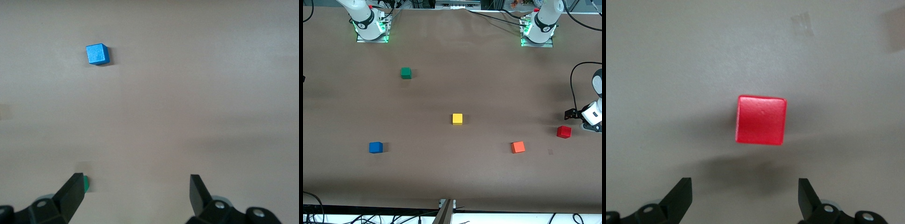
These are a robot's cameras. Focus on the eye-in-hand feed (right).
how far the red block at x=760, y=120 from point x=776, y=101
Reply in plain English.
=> roughly 2.4 cm
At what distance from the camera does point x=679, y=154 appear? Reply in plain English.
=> Somewhere near 23.0 cm.
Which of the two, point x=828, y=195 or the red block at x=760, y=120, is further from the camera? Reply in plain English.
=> Point x=828, y=195 is farther.
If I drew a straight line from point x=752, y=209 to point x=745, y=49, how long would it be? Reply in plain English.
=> Best guess: 21.0 cm.
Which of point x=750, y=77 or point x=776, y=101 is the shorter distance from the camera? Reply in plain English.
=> Should be point x=776, y=101.
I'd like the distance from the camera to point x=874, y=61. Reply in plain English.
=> It's about 23.0 cm away.
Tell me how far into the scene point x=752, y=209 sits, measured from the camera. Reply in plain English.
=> Depth: 24.5 cm.
